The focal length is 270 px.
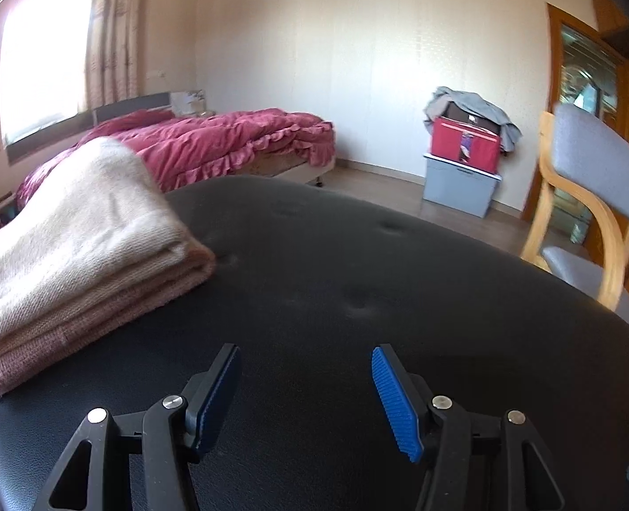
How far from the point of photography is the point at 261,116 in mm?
1272

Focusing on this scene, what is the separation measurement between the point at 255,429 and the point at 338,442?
4.4cm

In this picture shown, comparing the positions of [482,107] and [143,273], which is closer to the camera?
[143,273]

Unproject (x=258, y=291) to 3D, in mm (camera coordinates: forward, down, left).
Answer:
(211, 29, 45)

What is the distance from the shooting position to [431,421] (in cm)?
6.5

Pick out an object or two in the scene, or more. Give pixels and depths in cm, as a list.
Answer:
- crimson ruffled quilt (223, 142): 85.8 cm

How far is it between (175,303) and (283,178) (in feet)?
3.80

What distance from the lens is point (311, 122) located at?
143.8 cm

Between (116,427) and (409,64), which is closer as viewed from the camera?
(116,427)

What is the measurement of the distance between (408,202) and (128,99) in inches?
97.80

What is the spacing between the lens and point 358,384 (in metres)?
0.15

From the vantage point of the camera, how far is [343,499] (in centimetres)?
8.9

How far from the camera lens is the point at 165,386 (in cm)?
13.3

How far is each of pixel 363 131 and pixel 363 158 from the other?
0.777 feet

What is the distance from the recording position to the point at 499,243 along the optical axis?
139.4 cm

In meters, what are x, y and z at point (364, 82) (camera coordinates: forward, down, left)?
(1.869, -1.415, -0.416)

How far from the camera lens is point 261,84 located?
2230mm

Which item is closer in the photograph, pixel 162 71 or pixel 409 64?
pixel 409 64
